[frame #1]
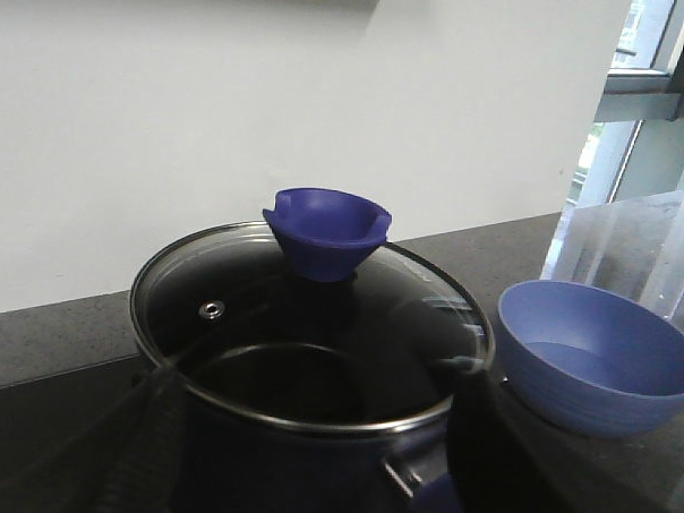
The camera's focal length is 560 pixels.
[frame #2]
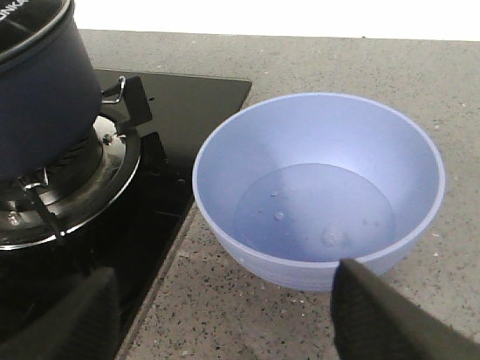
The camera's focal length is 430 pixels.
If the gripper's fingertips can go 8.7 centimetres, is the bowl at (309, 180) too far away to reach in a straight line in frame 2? Yes.
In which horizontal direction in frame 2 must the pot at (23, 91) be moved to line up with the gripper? right
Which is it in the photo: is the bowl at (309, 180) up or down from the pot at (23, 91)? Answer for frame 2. down
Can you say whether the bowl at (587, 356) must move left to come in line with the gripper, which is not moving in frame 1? Yes.
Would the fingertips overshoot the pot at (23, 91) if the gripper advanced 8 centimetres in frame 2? No.
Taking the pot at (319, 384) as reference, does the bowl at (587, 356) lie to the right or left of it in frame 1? right
